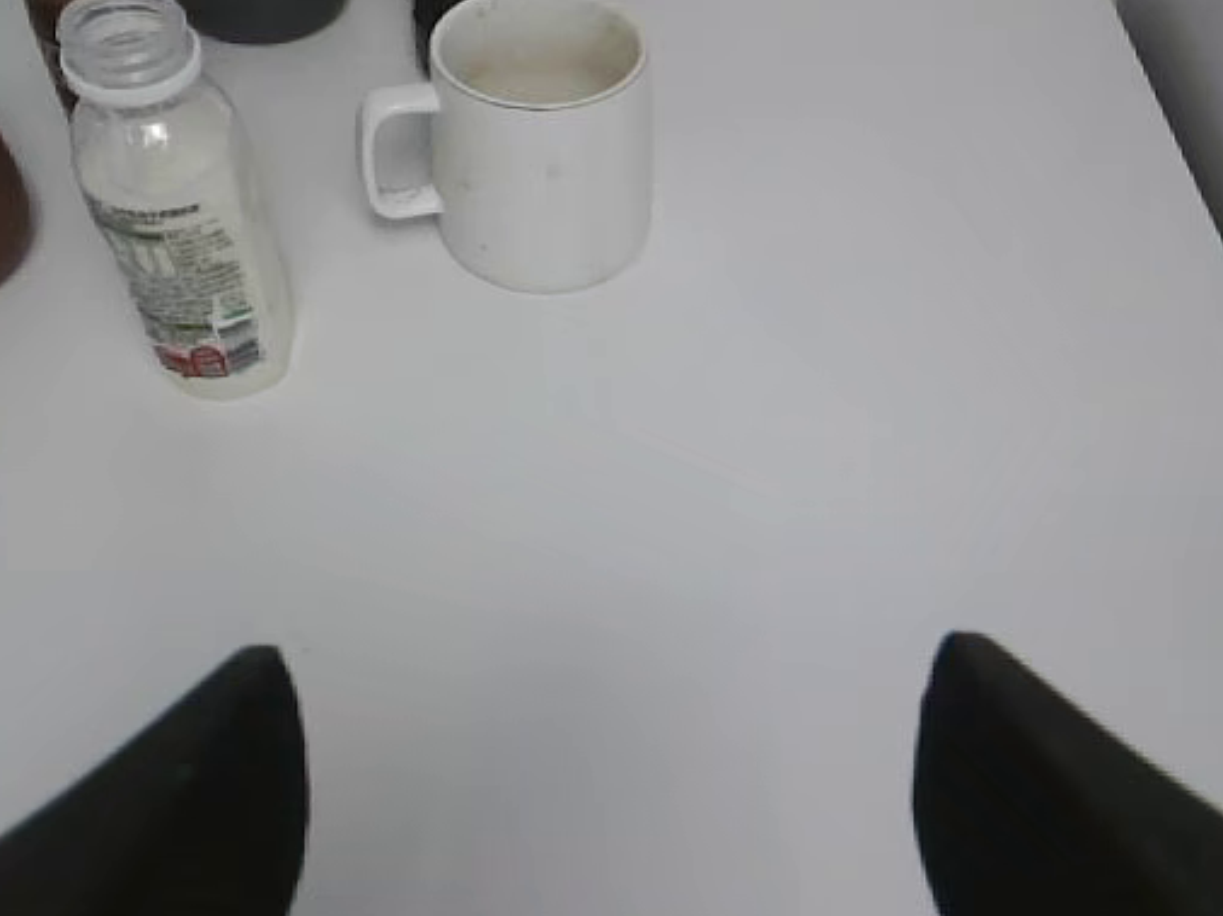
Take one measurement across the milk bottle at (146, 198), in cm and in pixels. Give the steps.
Actual span ≈ 4.9 cm
Edge pixels: (92, 215), (247, 169)
Span in the image = √((247 − 92)² + (215 − 169)²) = 162 px
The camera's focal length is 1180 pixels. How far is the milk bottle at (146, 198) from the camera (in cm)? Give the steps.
Distance = focal length × actual span ÷ span in the image = 1180 × 4.9 ÷ 162 = 35.7 cm
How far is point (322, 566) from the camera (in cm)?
39.5
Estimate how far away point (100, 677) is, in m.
0.368
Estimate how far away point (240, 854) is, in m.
0.102
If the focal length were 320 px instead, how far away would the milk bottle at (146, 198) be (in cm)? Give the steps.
Distance = focal length × actual span ÷ span in the image = 320 × 4.9 ÷ 162 = 9.7 cm
